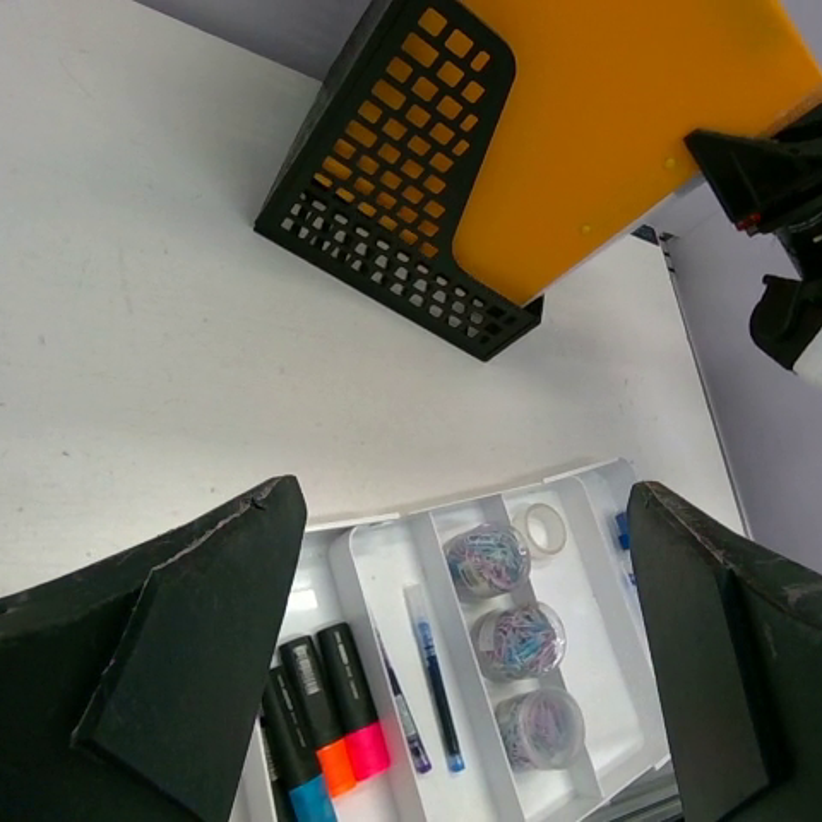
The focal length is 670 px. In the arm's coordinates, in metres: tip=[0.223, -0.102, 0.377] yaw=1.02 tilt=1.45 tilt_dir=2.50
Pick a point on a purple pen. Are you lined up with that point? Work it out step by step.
Purple pen: pixel (422, 762)
Spot straight below the gripper: (109, 690)
Offset right in the picture ≈ 0.216 m
Offset up in the picture ≈ -0.029 m
Picture right, in the arm's axes = (cos(yaw), sin(yaw)) = (cos(1.02), sin(1.02)) = (0.523, 0.852)
Picture up, in the arm's axes = (-sin(yaw), cos(yaw)) = (-0.852, 0.523)
Move = offset right × picture right + offset up × picture up = 0.216 × (0.523, 0.852) + (-0.029) × (-0.852, 0.523) = (0.138, 0.169) m
Goal = tip + move = (0.223, -0.102) + (0.138, 0.169) = (0.361, 0.067) m
Length of the move = √(0.138² + 0.169²) = 0.218 m
Lined up (within 0.02 m)? 0.218 ≥ 0.02, so no
